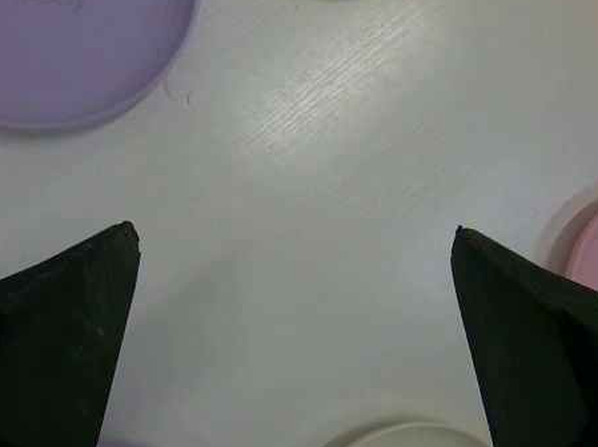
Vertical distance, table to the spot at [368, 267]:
0.000 metres.
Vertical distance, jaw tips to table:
0.222 metres.
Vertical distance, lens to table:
0.369 metres.
